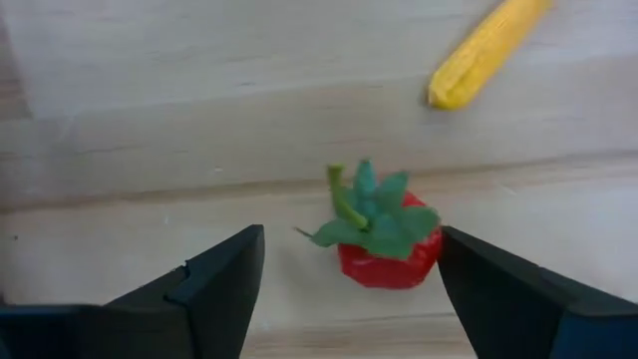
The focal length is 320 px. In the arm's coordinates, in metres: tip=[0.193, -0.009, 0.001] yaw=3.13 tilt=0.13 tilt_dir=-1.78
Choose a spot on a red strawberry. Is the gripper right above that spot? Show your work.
Red strawberry: pixel (387, 248)
Spot straight below the gripper: (351, 238)
Offset right in the picture ≈ 0.008 m
Offset up in the picture ≈ 0.004 m
Picture right, in the arm's axes = (cos(yaw), sin(yaw)) = (cos(3.13), sin(3.13)) = (-1.000, 0.012)
Picture up, in the arm's axes = (-sin(yaw), cos(yaw)) = (-0.012, -1.000)
Move = offset right · picture right + offset up · picture up = 0.008 · (-1.000, 0.012) + 0.004 · (-0.012, -1.000) = (-0.008, -0.004) m
Goal = tip + move = (0.193, -0.009) + (-0.008, -0.004) = (0.185, -0.013) m
Length of the move = √((-0.008)² + (-0.004)²) = 0.009 m
Lined up (within 0.02 m)? 0.009 < 0.02, so yes
